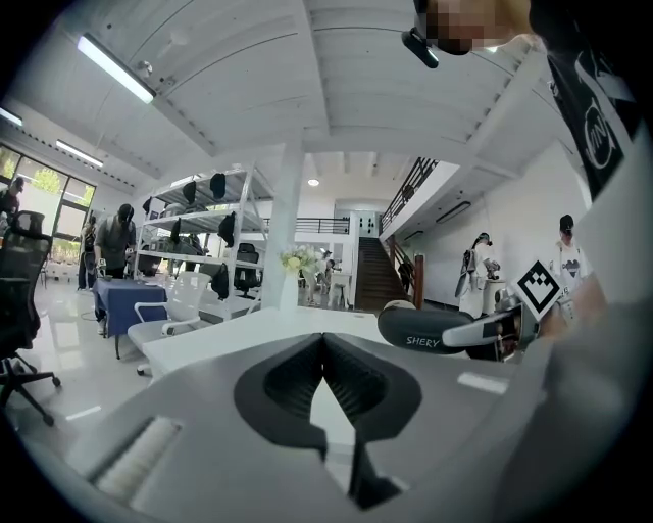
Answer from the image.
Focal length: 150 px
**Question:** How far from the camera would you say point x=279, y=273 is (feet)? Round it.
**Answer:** 5 feet.

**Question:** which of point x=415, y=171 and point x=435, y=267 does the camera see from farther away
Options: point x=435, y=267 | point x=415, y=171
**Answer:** point x=435, y=267

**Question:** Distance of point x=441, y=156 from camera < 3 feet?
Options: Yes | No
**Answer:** No

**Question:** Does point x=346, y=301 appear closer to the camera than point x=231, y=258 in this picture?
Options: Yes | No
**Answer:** No

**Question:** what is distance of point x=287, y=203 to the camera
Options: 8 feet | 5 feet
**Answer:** 5 feet

